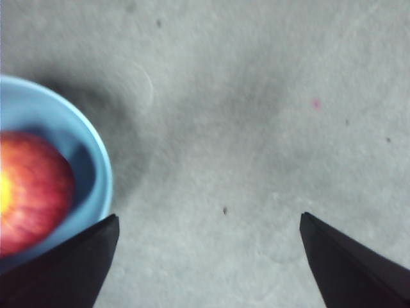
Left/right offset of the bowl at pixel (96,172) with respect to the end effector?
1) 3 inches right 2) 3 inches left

2)

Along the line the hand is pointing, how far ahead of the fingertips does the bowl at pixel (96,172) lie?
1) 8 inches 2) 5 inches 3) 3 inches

3)

